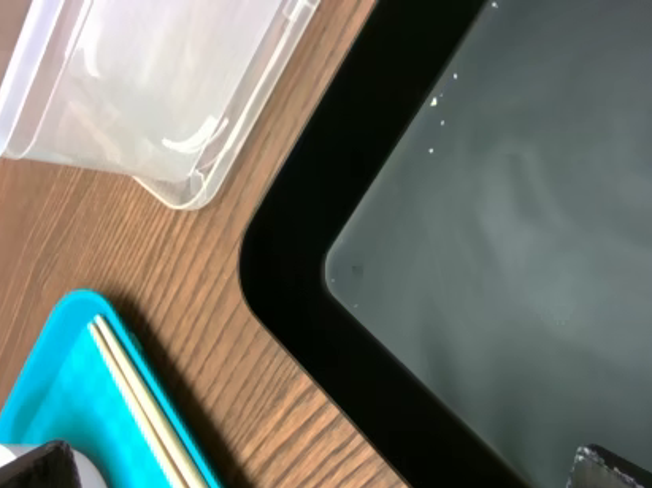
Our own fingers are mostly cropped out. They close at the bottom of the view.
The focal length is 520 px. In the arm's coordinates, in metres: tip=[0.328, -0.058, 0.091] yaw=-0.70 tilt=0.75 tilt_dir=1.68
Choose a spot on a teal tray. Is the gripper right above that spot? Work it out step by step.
Teal tray: at (65, 406)
Going straight down, the gripper lands at: (484, 398)
Offset right in the picture ~ -0.272 m
Offset up in the picture ~ -0.033 m
Picture right, in the arm's axes = (cos(yaw), sin(yaw)) = (cos(-0.70), sin(-0.70)) = (0.765, -0.644)
Picture up, in the arm's axes = (-sin(yaw), cos(yaw)) = (0.644, 0.765)
Move = offset right * picture right + offset up * picture up = -0.272 * (0.765, -0.644) + (-0.033) * (0.644, 0.765) = (-0.229, 0.150) m
Target = tip + move = (0.328, -0.058) + (-0.229, 0.150) = (0.099, 0.092) m
Length of the move = sqrt((-0.229)**2 + 0.150**2) = 0.274 m
Lined up (within 0.02 m)? 0.274 >= 0.02, so no
